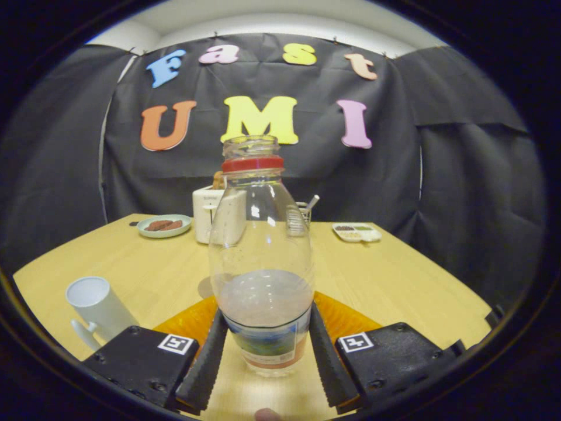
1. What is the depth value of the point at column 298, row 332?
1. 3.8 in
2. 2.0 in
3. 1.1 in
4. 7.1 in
1
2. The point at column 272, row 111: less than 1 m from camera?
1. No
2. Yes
2
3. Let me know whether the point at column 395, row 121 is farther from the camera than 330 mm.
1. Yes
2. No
1
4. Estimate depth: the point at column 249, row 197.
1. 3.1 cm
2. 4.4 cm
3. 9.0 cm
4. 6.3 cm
3
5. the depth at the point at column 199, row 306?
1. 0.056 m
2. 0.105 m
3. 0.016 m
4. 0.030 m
2
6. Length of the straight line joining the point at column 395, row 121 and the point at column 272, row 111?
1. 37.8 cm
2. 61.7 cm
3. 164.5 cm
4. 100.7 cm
2
